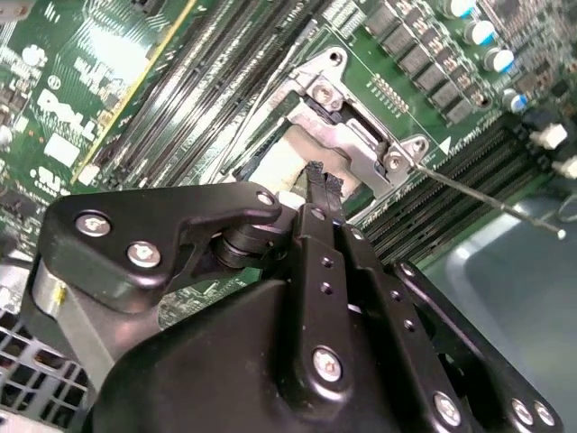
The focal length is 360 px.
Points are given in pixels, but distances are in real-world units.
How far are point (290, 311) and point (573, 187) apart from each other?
164 millimetres

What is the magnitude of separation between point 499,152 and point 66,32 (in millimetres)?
193

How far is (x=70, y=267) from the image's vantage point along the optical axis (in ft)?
0.218

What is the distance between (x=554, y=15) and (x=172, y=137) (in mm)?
163

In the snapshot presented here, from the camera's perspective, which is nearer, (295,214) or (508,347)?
(295,214)

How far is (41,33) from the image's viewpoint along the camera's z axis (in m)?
0.142

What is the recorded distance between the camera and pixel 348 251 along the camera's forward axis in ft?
0.371

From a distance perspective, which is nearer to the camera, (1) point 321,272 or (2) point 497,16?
(1) point 321,272

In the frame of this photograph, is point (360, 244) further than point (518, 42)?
No

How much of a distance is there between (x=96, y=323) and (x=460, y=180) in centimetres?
16.4

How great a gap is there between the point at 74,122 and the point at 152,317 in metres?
0.130

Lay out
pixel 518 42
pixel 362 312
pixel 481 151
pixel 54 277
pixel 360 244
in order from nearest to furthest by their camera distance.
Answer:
pixel 54 277, pixel 362 312, pixel 360 244, pixel 518 42, pixel 481 151

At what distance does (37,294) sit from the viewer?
74mm

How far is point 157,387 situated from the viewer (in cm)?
5.2

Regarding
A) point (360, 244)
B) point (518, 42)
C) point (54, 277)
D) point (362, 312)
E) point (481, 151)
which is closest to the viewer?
point (54, 277)

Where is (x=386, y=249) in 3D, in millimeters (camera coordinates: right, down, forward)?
(54, 19, 196)

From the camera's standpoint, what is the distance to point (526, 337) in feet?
0.477

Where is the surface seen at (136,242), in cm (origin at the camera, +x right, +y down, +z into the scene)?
(-3.0, 0.6, 7.2)

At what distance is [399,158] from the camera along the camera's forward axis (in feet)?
0.533

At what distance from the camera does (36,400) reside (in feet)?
0.704

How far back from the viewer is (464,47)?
0.472ft

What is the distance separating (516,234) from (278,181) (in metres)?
0.123

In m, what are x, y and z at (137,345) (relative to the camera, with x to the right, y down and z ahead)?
(-0.025, 0.022, 0.060)
